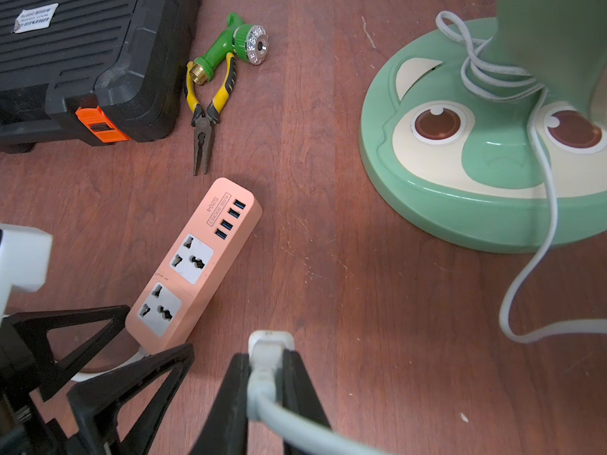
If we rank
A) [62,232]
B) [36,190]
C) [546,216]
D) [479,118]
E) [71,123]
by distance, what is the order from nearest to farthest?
1. [546,216]
2. [479,118]
3. [71,123]
4. [62,232]
5. [36,190]

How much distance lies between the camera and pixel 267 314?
0.780 ft

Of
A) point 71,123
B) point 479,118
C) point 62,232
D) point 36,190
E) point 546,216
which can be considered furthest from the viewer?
point 36,190

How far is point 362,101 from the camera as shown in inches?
11.75

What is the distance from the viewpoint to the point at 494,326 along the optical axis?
0.22 m

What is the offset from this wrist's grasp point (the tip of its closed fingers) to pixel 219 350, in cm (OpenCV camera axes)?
(-6.7, 5.7, 13.6)

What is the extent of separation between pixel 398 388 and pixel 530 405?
0.283ft

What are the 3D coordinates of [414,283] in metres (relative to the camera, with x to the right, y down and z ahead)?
(0.093, 0.045, 0.236)

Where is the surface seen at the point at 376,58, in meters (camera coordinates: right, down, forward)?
(0.084, -0.187, 0.315)

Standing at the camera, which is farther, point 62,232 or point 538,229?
point 62,232

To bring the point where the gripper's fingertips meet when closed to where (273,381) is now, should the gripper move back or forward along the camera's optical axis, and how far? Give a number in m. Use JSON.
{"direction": "back", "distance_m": 0.017}

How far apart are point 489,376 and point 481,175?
14.3 centimetres

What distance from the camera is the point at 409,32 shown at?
322 mm

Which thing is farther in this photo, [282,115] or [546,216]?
[282,115]

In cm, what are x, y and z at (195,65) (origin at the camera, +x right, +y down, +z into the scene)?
(-14.3, -20.0, 31.7)

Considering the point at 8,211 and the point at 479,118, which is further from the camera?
the point at 8,211

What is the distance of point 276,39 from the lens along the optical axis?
1.138 feet

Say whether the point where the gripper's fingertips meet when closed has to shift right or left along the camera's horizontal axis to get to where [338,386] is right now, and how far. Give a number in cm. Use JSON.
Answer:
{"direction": "right", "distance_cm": 4.0}

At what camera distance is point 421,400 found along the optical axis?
0.21m

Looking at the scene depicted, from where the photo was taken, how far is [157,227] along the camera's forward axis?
277mm

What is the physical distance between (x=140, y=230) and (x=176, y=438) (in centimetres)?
19.9

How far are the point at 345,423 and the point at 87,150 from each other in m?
0.44

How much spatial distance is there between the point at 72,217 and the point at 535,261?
482 millimetres

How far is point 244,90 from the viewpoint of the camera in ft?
1.06

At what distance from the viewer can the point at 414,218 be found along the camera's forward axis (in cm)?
23.7

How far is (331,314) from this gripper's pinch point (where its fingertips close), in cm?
14.5

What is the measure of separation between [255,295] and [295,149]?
156 millimetres
